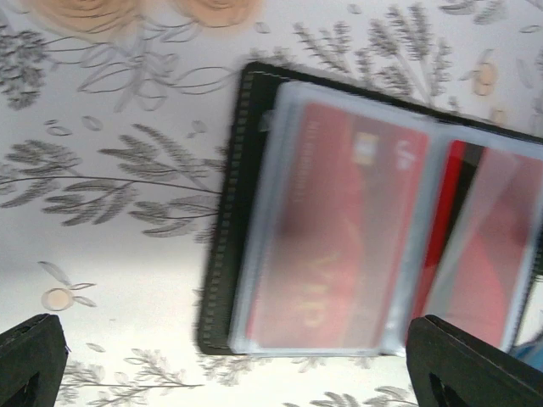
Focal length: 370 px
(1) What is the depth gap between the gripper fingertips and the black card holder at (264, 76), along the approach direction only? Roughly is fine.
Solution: 6 cm
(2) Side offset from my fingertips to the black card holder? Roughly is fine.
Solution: right: 1 cm
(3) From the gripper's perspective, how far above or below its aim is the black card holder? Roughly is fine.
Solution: up: 6 cm
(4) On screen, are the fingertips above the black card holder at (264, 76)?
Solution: no
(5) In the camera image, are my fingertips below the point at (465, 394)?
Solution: no
